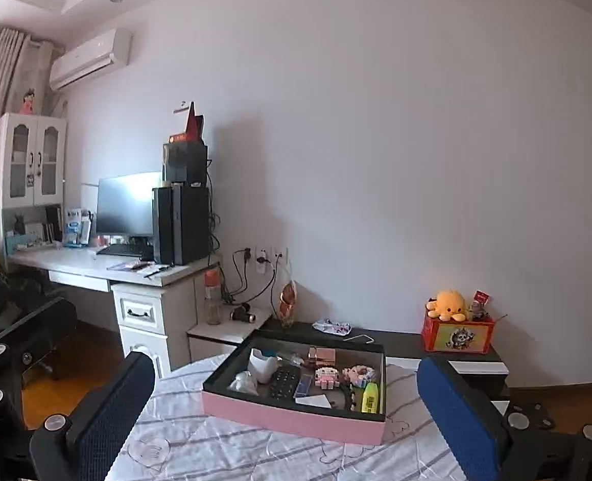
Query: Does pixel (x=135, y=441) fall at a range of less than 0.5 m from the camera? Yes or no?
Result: Yes
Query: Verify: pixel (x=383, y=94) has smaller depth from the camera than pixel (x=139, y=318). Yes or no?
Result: No
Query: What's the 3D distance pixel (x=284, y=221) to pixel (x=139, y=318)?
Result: ~0.84 m
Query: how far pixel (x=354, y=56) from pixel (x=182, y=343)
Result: ~1.65 m
